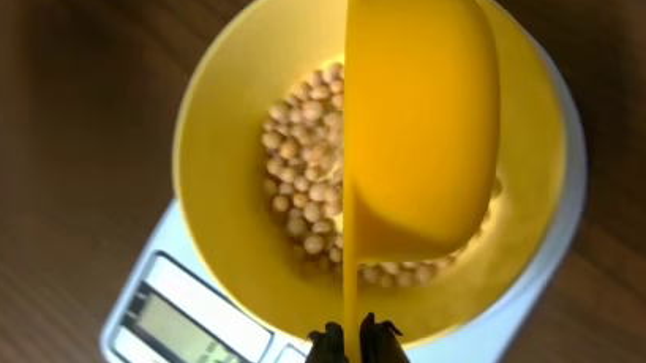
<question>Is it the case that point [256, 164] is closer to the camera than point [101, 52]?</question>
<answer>yep</answer>
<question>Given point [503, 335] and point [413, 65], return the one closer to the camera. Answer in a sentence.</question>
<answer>Of the two, point [503, 335] and point [413, 65], the one nearest the camera is point [413, 65].</answer>
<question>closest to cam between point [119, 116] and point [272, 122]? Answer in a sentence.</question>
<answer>For point [119, 116] versus point [272, 122], closer to the camera is point [272, 122].</answer>
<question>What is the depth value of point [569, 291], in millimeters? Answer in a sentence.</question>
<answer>In camera coordinates, point [569, 291] has a depth of 209 mm.</answer>
